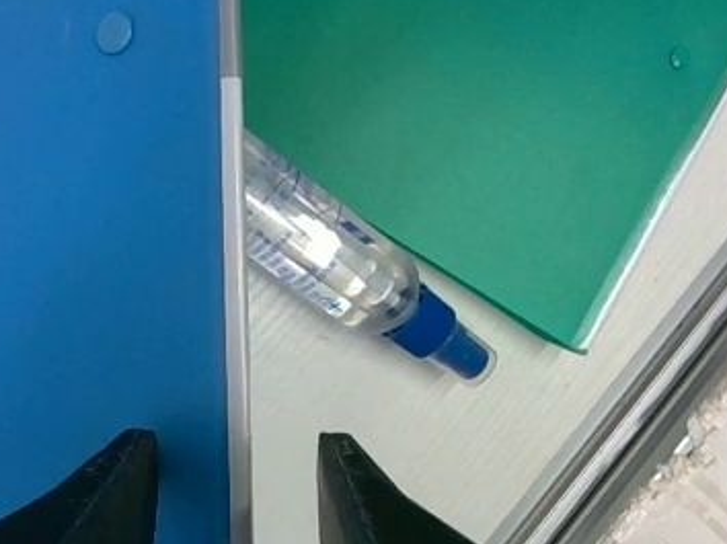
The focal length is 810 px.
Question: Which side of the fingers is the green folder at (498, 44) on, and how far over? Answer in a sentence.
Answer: In the left-right direction, the green folder at (498, 44) is displaced from the claw by 3.5 inches right.

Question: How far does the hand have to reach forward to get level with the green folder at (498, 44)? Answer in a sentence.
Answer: Depth-wise, along the approach, the green folder at (498, 44) lies in front of the fingers by 7.3 inches.

